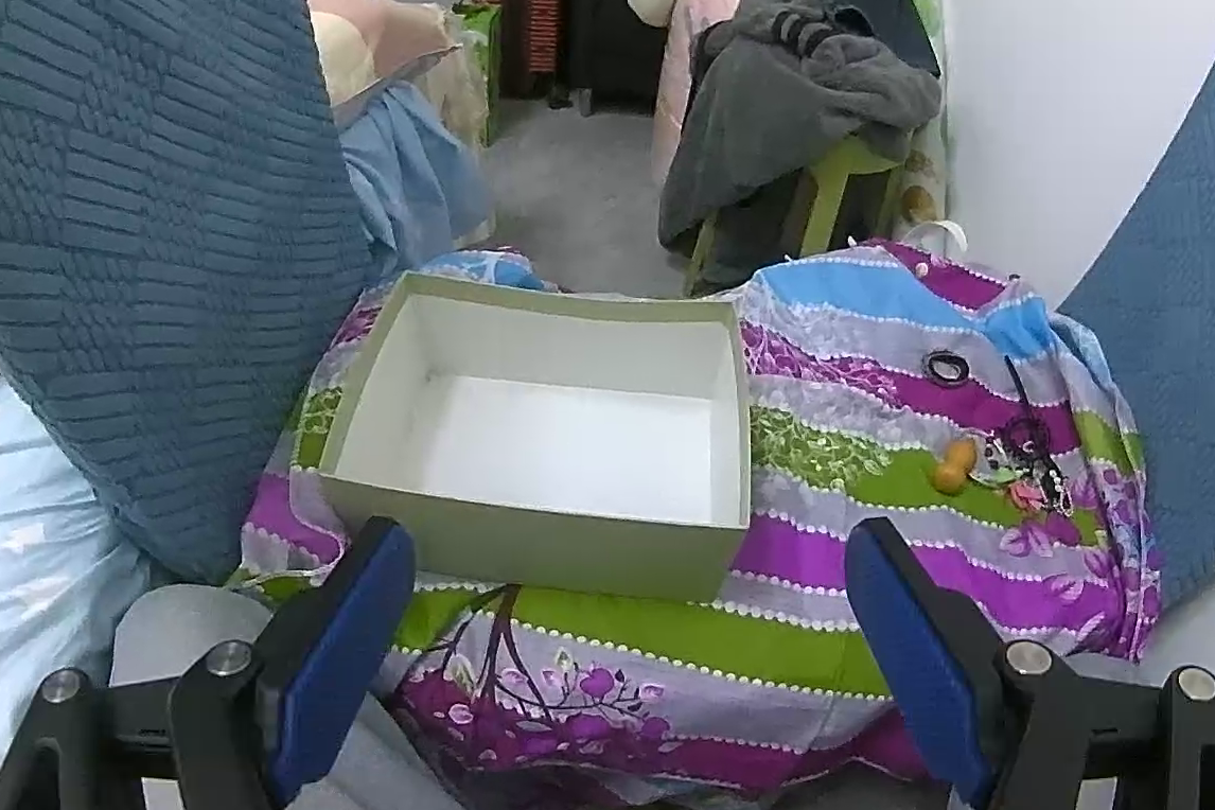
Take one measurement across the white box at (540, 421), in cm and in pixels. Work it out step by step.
True span: about 19.8 cm
Endpoints: (526, 583), (553, 292)
Apparent span = sqrt((553 - 526)^2 + (583 - 292)^2) = 292 px
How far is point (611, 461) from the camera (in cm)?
48.3
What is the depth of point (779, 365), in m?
0.553
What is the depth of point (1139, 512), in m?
0.430
